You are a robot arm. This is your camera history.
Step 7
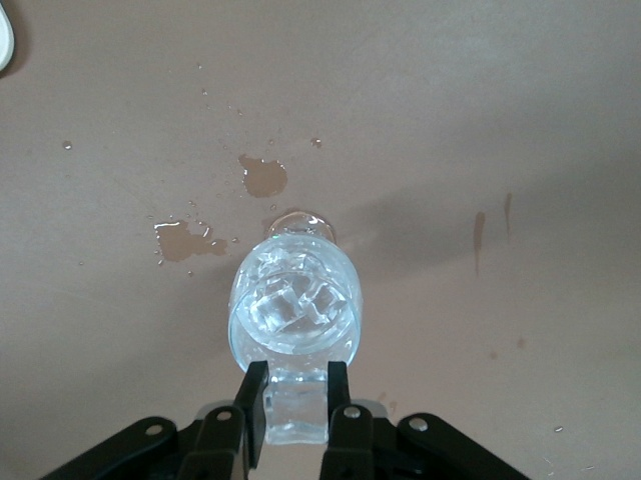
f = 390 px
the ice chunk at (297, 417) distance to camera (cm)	15
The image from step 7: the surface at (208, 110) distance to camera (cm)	35
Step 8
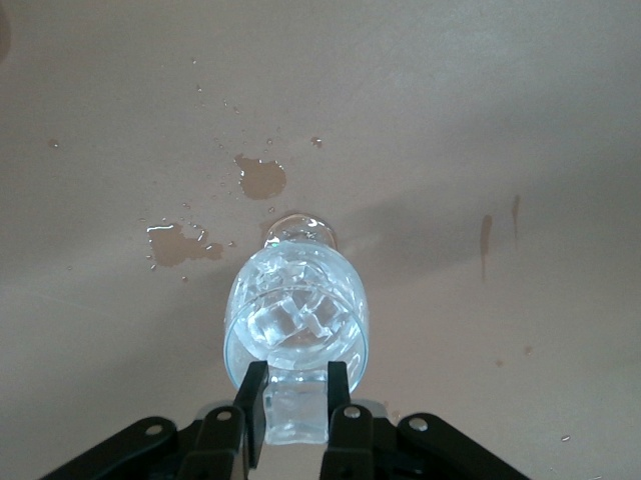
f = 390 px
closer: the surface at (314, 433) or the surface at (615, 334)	surface at (314, 433)
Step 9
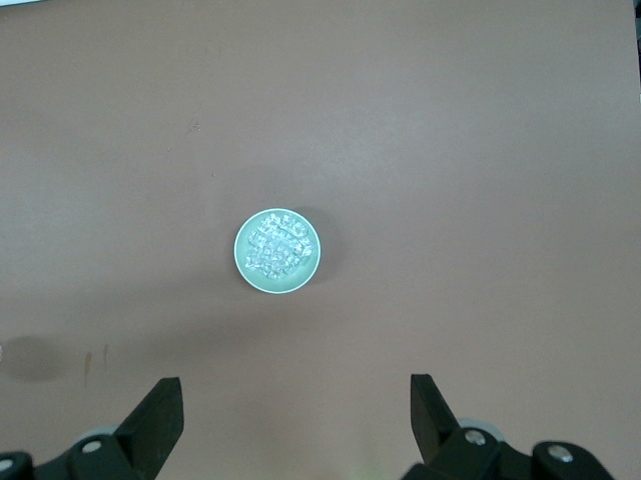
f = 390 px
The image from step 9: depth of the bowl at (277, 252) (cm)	63
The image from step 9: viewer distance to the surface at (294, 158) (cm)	64
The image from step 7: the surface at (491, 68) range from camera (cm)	35
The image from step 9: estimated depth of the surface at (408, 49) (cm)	63
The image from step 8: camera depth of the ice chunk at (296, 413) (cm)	15
